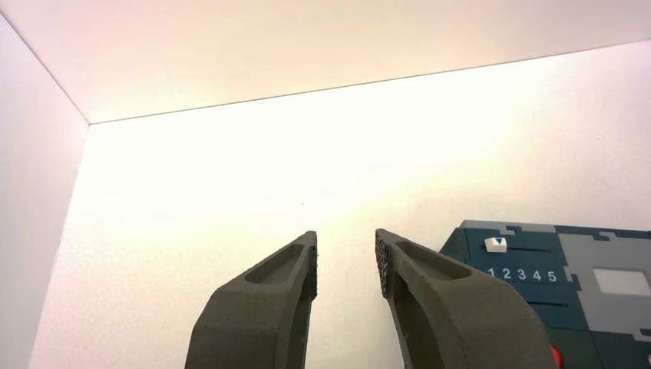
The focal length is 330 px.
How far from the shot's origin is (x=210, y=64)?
20.04 inches

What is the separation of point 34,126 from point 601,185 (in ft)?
2.54

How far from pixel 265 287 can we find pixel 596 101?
681 millimetres

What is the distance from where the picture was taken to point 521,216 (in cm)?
43.5

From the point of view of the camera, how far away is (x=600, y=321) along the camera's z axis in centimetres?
30.6

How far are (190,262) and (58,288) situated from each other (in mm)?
160

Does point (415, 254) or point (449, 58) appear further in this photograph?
point (449, 58)

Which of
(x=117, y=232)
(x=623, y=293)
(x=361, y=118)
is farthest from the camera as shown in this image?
(x=361, y=118)

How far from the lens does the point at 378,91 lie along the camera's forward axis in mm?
575

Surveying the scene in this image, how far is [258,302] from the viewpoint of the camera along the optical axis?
0.256ft

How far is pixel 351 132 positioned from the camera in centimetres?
52.5

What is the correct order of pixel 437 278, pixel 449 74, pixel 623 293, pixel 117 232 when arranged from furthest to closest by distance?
pixel 449 74 > pixel 117 232 > pixel 623 293 > pixel 437 278

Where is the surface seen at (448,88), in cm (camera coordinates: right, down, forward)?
(21.5, -17.2, 57.5)

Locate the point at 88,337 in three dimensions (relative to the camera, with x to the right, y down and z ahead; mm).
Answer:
(-266, 169, 370)

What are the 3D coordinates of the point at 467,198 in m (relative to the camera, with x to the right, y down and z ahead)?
(0.195, 0.016, 0.453)

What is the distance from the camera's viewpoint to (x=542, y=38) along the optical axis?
0.57 meters

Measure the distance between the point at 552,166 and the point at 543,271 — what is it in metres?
0.22

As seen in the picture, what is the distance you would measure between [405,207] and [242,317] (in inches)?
15.66

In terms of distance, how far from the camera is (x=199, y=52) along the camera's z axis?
1.614 feet

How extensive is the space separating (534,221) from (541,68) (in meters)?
0.33

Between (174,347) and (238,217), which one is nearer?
(174,347)

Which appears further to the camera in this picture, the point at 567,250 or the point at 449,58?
the point at 449,58

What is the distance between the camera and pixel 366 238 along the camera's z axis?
42.5 centimetres
